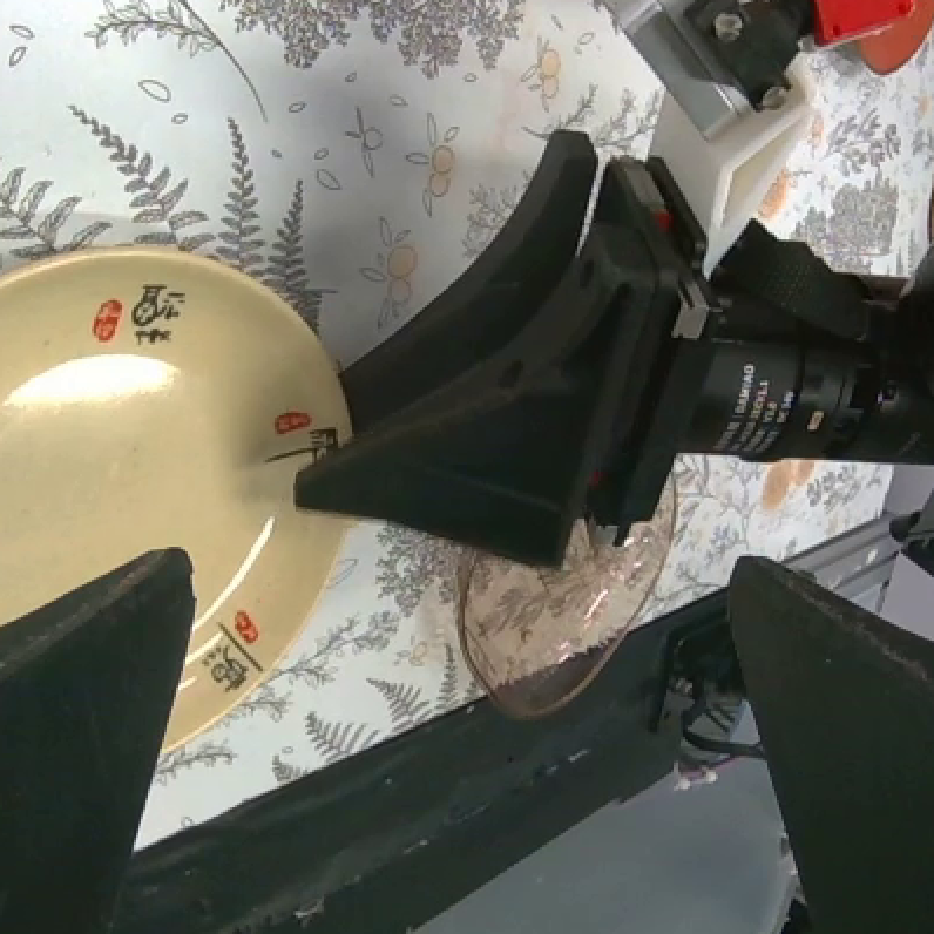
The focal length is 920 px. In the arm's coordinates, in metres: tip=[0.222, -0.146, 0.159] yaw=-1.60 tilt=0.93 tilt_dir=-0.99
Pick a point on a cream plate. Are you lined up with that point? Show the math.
Cream plate: pixel (113, 404)
Going straight down, the gripper lands at: (63, 386)
Gap right in the image: about 0.013 m
Gap up in the image: about -0.008 m
Image right, in the arm's axes = (cos(yaw), sin(yaw)) = (cos(-1.60), sin(-1.60)) = (-0.029, -1.000)
Image up, in the arm's axes = (-sin(yaw), cos(yaw)) = (1.000, -0.029)
Move = gap right * image right + gap up * image up = 0.013 * (-0.029, -1.000) + (-0.008) * (1.000, -0.029) = (-0.008, -0.013) m
Goal = tip + move = (0.222, -0.146) + (-0.008, -0.013) = (0.214, -0.159) m
Length of the move = sqrt((-0.008)^2 + (-0.013)^2) = 0.015 m
Lined up (within 0.02 m)? 0.015 < 0.02, so yes
